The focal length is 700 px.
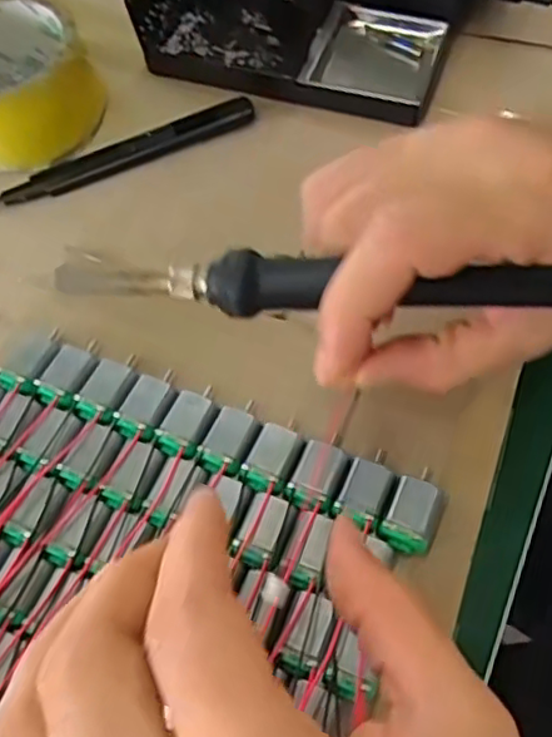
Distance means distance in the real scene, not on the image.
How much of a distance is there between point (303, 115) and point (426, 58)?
0.077 m

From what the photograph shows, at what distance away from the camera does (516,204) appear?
19.3 cm

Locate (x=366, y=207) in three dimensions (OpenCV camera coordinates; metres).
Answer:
(0.028, -0.050, 0.214)

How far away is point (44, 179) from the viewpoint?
373 millimetres

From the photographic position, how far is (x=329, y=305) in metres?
0.206

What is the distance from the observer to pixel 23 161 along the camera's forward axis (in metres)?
0.375

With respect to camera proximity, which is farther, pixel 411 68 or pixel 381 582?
pixel 411 68

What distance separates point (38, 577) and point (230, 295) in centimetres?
13.6

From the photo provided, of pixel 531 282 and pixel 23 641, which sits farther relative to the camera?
pixel 23 641

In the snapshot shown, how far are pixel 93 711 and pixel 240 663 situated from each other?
3.4 centimetres

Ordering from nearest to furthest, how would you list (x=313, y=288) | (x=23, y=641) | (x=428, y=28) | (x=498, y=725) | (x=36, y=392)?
(x=498, y=725) → (x=313, y=288) → (x=23, y=641) → (x=36, y=392) → (x=428, y=28)

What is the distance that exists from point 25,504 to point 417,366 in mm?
162

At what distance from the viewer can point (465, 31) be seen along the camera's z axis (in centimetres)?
40.0

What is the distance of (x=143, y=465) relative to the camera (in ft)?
0.940

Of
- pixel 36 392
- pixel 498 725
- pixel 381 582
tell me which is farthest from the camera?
pixel 36 392

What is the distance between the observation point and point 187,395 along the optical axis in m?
0.297

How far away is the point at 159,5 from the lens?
39.7 cm

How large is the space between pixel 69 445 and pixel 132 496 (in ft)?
0.117

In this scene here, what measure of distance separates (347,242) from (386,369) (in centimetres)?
4.8

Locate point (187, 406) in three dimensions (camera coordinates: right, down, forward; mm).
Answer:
(-36, 15, 295)

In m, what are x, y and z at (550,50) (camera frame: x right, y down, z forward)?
(0.154, -0.179, 0.380)

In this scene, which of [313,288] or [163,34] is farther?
[163,34]

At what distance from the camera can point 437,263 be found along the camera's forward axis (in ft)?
0.639
